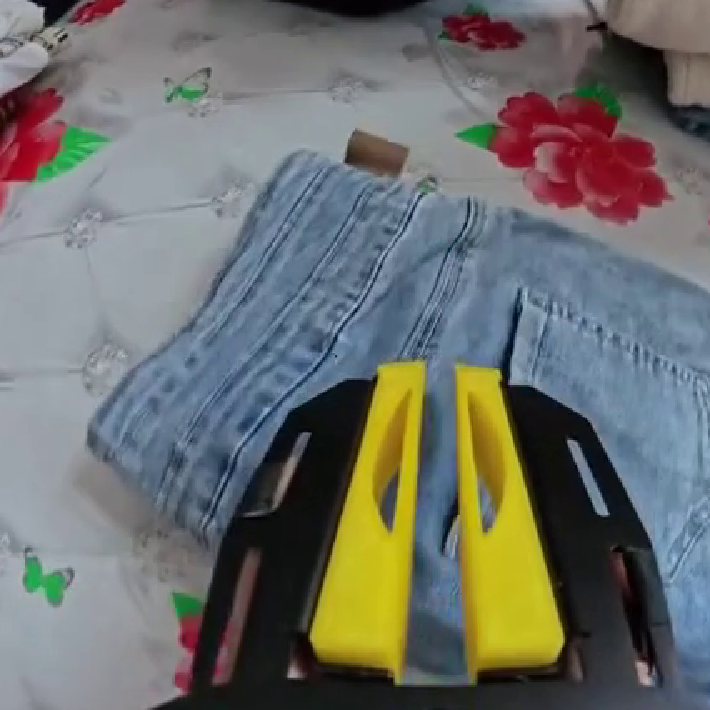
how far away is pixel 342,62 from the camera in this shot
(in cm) 42.4
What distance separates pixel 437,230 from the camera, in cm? 27.4
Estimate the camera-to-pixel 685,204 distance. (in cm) 33.9
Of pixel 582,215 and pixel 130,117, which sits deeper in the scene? pixel 130,117
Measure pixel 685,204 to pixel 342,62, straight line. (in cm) 35.9
